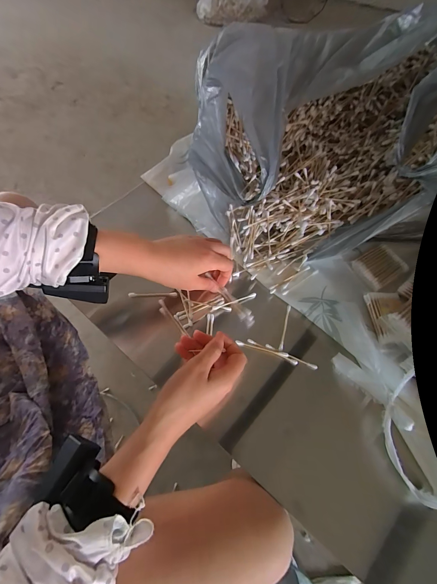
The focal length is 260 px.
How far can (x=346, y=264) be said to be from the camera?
0.414m

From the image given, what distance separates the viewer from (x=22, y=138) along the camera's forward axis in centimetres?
157.6

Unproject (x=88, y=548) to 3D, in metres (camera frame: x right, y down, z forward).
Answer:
(-0.093, 0.183, 0.187)

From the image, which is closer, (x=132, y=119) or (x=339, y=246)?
(x=339, y=246)

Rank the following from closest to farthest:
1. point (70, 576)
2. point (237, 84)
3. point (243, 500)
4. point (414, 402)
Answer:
point (70, 576)
point (243, 500)
point (414, 402)
point (237, 84)

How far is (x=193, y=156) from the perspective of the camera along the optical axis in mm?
399

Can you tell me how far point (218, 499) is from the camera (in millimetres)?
263

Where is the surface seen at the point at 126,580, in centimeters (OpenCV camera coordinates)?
(-7.8, 24.3, 22.2)

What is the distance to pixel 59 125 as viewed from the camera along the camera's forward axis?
160.8cm

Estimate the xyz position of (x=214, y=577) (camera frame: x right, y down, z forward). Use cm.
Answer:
(-0.3, 23.8, 21.9)

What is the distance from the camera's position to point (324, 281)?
1.316 feet

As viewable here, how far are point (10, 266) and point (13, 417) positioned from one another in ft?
0.671

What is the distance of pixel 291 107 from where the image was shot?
1.362ft

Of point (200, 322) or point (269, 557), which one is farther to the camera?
point (200, 322)

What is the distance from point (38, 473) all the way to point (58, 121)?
1.997 meters

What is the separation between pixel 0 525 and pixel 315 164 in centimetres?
57.2

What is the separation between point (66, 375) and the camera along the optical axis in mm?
379

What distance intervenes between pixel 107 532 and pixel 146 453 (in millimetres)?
53

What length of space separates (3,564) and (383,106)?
28.51 inches

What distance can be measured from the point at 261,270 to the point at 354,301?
0.143 m

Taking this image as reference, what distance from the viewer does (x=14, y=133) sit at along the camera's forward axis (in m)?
1.594

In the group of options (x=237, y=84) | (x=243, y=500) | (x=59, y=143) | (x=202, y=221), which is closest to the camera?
(x=243, y=500)
